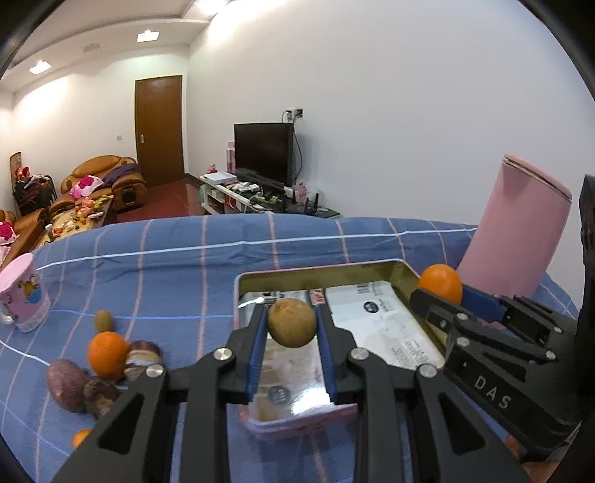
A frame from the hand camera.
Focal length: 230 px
**dist the blue cloth @ (x=167, y=268) to the brown fruit @ (x=292, y=322)? Reply in plain English.**
Looks like 21.7 cm.

**How far is the blue cloth @ (x=167, y=268) from me, looking through this camera? Reply in plain English.**
I'd say 25.5 cm.

**How far is it from the spot at (x=415, y=355) over to the spot at (x=135, y=253)? Reply in plain English.**
Close to 35.5 cm.

**please estimate depth for the brown fruit @ (x=292, y=322)
Reply in plain English.**
It's roughly 10.2 cm from the lens.

**which of the spot at (x=398, y=222) and the spot at (x=248, y=297) does the camera see from farther away
Reply in plain English.**
the spot at (x=398, y=222)

**Can you estimate how far the spot at (x=338, y=367) is from the spot at (x=248, y=297)? Reply in plain English.**
Just about 18.0 cm.

